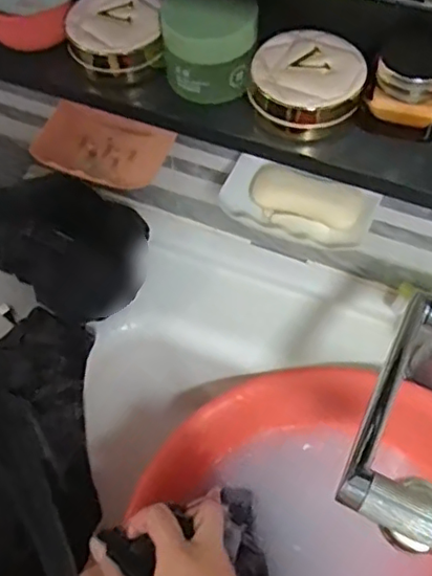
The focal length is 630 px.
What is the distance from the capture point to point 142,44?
43.9 centimetres

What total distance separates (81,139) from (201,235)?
0.579 ft

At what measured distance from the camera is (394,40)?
1.374 ft

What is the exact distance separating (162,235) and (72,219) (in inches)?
4.12

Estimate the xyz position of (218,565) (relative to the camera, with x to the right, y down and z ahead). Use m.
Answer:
(0.002, 0.189, 0.428)

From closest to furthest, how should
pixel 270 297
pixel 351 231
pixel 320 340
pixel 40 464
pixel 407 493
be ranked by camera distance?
pixel 407 493, pixel 351 231, pixel 40 464, pixel 320 340, pixel 270 297

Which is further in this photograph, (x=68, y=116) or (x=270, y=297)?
(x=270, y=297)

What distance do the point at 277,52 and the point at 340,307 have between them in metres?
0.326

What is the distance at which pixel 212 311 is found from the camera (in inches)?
29.21

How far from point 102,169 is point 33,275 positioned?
0.485 feet

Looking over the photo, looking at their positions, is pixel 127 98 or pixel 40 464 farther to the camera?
pixel 40 464

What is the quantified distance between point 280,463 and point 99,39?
0.452 metres

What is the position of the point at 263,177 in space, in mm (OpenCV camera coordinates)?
(43, -100, 577)

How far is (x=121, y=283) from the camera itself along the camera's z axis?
27.97 inches

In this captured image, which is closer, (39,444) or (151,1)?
(151,1)

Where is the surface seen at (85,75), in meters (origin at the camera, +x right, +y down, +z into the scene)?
(-0.096, -0.157, 0.466)

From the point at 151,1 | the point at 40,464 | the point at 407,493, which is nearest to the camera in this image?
the point at 407,493

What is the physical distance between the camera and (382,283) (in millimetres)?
668

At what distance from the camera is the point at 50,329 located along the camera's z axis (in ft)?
2.249

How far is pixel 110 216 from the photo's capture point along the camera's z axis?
69.9 cm

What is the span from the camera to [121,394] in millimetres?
724

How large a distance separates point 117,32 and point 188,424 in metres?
0.385

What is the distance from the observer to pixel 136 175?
1.957 feet
